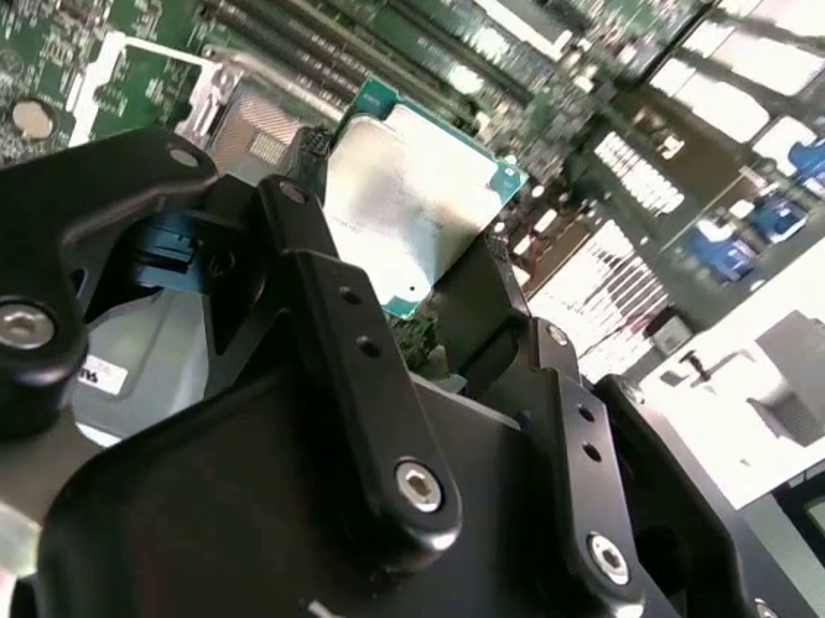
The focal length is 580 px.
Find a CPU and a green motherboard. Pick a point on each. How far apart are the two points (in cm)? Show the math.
CPU: pixel (415, 207), depth: about 14.9 cm
Green motherboard: pixel (49, 69), depth: about 29.4 cm
Gap in the image plane: about 19.8 cm
Depth gap = 29.4 - 14.9 = 14.5 cm
Distance = sqrt(gap in the image plane^2 + depth gap^2) = sqrt(19.8^2 + 14.5^2) = 24.5 cm
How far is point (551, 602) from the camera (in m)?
0.072
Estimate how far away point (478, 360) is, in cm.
14.0
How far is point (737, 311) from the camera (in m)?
0.196
